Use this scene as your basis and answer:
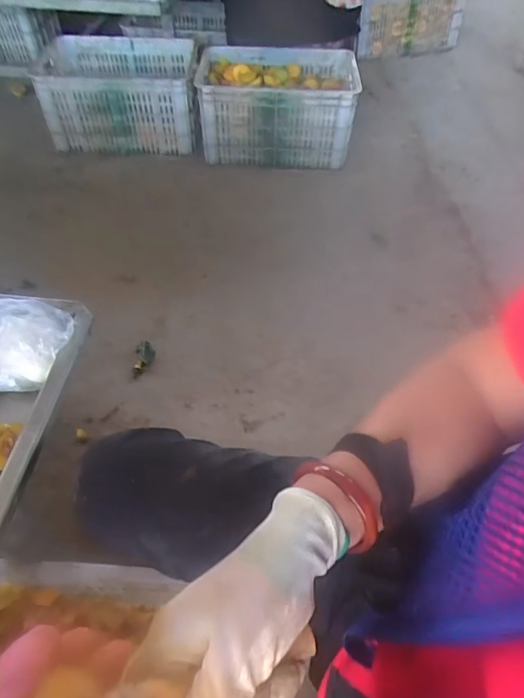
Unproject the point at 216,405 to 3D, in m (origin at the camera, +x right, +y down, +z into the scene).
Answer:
(-0.100, 0.125, 1.009)

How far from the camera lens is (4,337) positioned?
1.686 feet

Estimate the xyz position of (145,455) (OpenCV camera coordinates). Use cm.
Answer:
(-11.0, 10.0, 42.7)

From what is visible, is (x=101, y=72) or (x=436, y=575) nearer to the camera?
(x=436, y=575)

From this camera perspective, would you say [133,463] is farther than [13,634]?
No

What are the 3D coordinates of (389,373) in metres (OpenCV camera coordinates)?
(0.309, 0.058, 1.103)

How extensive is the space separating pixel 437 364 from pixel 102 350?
0.908 meters

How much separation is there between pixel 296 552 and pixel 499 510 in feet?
0.379

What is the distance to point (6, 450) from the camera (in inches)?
19.16

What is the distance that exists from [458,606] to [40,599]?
1.792 feet

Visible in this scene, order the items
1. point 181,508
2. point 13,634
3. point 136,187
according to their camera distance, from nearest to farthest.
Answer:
point 181,508
point 13,634
point 136,187

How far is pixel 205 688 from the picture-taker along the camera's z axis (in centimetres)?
21.7

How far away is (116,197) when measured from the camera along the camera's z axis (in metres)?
1.719

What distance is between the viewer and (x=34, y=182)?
5.963 ft

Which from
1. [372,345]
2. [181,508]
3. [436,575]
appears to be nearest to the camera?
[436,575]

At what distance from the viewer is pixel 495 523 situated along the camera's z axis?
0.253 meters

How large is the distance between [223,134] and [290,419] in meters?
1.092

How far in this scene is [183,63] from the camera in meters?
1.741

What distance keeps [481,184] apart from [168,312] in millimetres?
1164

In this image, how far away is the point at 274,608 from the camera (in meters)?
0.237

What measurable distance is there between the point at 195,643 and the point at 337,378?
2.891ft

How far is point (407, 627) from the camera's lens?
0.932 ft

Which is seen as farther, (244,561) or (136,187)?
(136,187)
